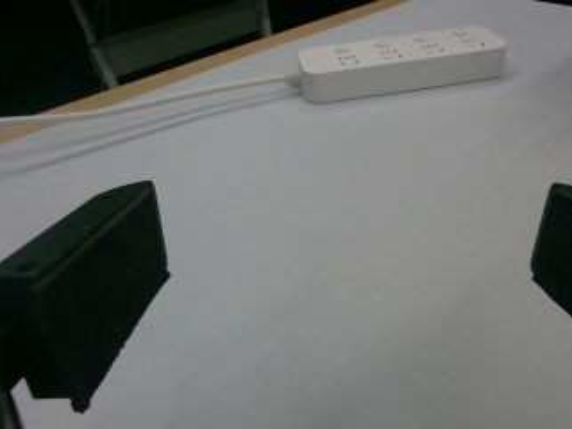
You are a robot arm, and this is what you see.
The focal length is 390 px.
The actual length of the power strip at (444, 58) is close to 19.7 cm.
